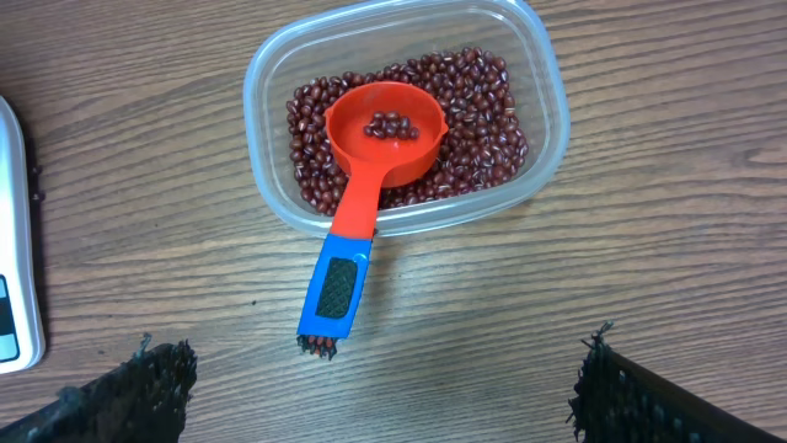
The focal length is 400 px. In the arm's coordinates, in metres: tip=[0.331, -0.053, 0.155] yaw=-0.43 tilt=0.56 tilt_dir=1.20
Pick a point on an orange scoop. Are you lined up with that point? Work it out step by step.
Orange scoop: at (397, 170)
Where the gripper would land: (400, 307)
Error right in the image ≈ -0.001 m
Error up in the image ≈ 0.073 m
Image right, in the arm's axes = (cos(yaw), sin(yaw)) = (cos(-0.43), sin(-0.43)) = (0.909, -0.417)
Image up, in the arm's axes = (-sin(yaw), cos(yaw)) = (0.417, 0.909)
Move = error right * image right + error up * image up = -0.001 * (0.909, -0.417) + 0.073 * (0.417, 0.909) = (0.030, 0.067) m
Target = tip + move = (0.331, -0.053) + (0.030, 0.067) = (0.361, 0.014) m
Distance to move = sqrt(0.030^2 + 0.067^2) = 0.073 m
Lined up (within 0.02 m)? 0.073 >= 0.02, so no
